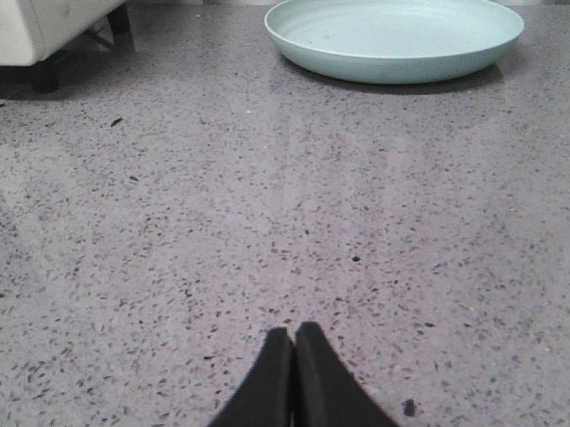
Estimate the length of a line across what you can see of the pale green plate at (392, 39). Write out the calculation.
Actual size: about 17.2 cm
Edges: (274, 42), (514, 42)
Size in the image = 514 - 274 = 240 px
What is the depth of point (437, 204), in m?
0.24
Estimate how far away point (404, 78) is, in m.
0.34
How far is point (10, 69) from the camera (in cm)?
35.9
